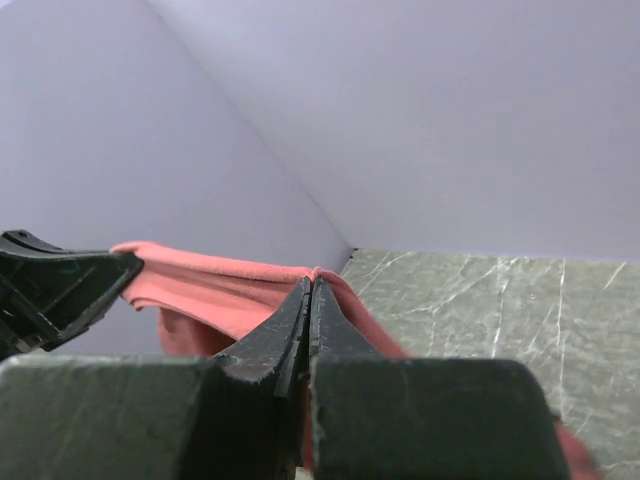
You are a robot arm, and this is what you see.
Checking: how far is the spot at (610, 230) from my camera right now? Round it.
25 in, roughly.

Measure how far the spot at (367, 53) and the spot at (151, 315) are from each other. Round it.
~26 in

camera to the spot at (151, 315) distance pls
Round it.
Close to 32 in.

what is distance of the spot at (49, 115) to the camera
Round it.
I'd say 27 in.

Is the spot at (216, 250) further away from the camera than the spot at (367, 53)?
Yes.

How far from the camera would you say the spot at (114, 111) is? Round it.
That's 29 in.

